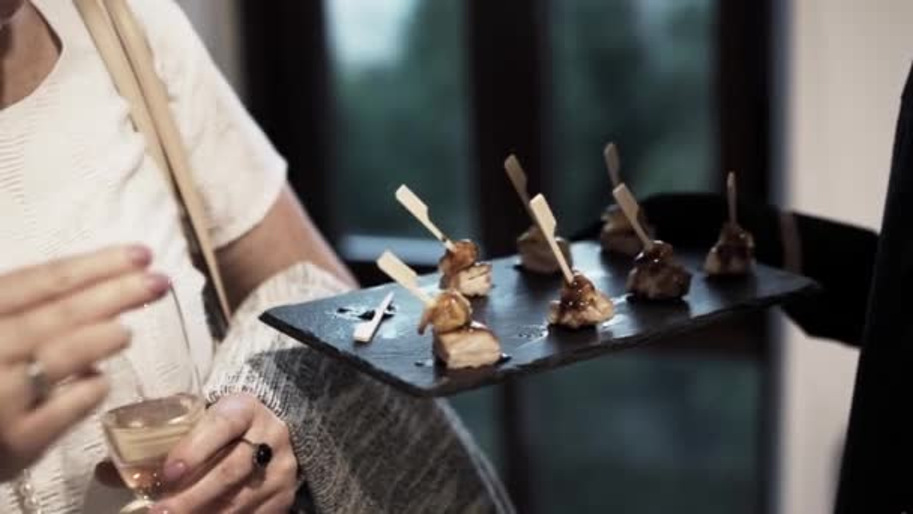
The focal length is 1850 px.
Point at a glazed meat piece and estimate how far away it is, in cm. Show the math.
Pixel: (458, 332)
Opposite edges: (434, 299), (485, 364)
Size in the image = sqrt((485 - 434)^2 + (364 - 299)^2) = 83 px
Real size ≈ 4.5 cm
Distance from the camera = focal length * real size / size in the image = 1850 * 4.5 / 83 = 100.3 cm
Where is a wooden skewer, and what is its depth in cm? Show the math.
Pixel: (548, 233)
Opposite edges: (535, 197), (571, 283)
Size in the image = sqrt((571 - 535)^2 + (283 - 197)^2) = 93 px
Real size ≈ 5.3 cm
Distance from the camera = focal length * real size / size in the image = 1850 * 5.3 / 93 = 105.4 cm
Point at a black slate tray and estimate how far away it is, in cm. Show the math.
Pixel: (523, 319)
Opposite edges: (262, 319), (816, 287)
Size in the image = sqrt((816 - 262)^2 + (319 - 287)^2) = 555 px
Real size ≈ 32.2 cm
Distance from the camera = focal length * real size / size in the image = 1850 * 32.2 / 555 = 107.3 cm
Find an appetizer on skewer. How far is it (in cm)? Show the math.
Pixel: (574, 284)
Opposite edges: (535, 197), (589, 325)
Size in the image = sqrt((589 - 535)^2 + (325 - 197)^2) = 139 px
Real size ≈ 7.9 cm
Distance from the camera = focal length * real size / size in the image = 1850 * 7.9 / 139 = 105.1 cm
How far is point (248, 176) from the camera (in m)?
1.222
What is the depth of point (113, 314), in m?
0.867
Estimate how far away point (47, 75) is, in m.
1.140
